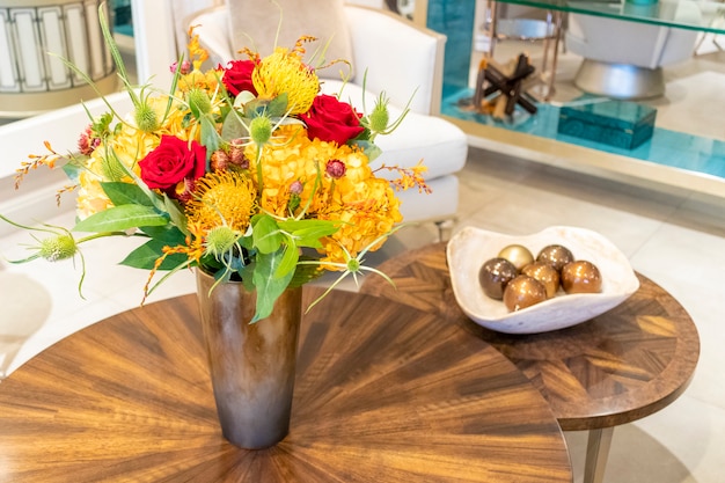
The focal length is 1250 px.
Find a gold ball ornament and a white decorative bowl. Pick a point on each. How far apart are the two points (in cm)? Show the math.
Gold ball ornament: at (580, 277), depth ≈ 216.4 cm
White decorative bowl: at (548, 309), depth ≈ 204.7 cm
Gap across the image ≈ 8.9 cm
Depth gap = 216.4 - 204.7 = 11.7 cm
Total distance = √(gap across the image² + depth gap²) = √(8.9² + 11.7²) = 14.7 cm
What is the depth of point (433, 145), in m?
2.897
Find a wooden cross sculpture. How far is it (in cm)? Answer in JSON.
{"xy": [504, 87], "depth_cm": 376.0}
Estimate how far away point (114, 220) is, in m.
1.531
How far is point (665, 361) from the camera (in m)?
2.052
